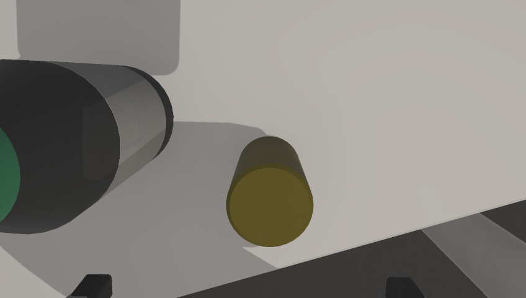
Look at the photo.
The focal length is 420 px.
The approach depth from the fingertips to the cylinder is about 0.017 m.
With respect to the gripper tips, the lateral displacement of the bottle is 0.044 m to the left.
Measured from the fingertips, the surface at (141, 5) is 0.132 m away.
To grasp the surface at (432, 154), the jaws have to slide right.
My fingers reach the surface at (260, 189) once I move 0.003 m to the right, 0.025 m up and 0.018 m forward.
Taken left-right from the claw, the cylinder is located 0.006 m to the right.
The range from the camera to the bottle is 0.104 m.
